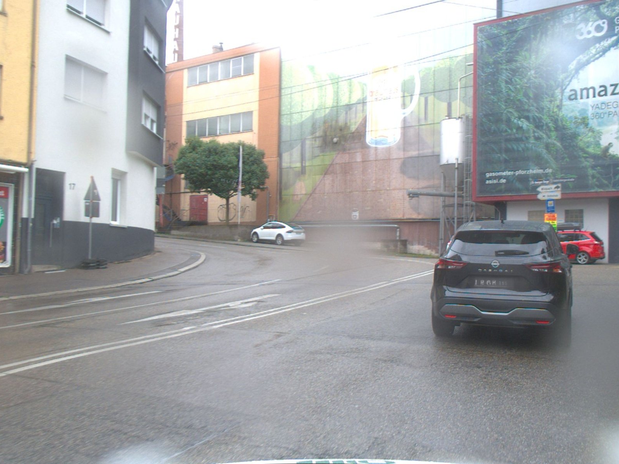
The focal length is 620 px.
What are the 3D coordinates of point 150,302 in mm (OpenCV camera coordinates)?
(-3379, 1422, 13319)

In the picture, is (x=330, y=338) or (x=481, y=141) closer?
(x=330, y=338)

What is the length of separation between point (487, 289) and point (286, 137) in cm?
4918

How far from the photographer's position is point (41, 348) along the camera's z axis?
8.05 m

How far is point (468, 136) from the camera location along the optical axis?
4268cm

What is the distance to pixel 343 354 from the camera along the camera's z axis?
25.1ft

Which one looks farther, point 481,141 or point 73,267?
point 481,141

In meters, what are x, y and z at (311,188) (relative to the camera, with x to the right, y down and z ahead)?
(0.15, -3.57, 54.19)

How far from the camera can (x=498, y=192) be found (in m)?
35.6

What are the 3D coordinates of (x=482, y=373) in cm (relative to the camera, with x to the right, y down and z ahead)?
(212, 166, 768)

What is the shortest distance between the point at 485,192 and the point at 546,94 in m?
6.05

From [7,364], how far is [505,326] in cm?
589

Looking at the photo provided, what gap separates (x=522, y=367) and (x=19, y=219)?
1639cm

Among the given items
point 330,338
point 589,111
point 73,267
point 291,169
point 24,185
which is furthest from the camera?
point 291,169

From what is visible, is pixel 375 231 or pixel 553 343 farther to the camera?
pixel 375 231

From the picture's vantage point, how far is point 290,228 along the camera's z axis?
46174 millimetres

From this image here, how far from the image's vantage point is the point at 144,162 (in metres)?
25.9

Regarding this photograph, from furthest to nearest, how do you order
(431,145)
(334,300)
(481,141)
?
(431,145), (481,141), (334,300)

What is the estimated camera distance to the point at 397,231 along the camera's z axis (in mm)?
48621

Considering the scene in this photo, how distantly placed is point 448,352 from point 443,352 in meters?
0.15

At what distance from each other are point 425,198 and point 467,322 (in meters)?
40.5

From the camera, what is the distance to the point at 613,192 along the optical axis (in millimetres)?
32005

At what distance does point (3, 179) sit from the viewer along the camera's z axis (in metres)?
18.6
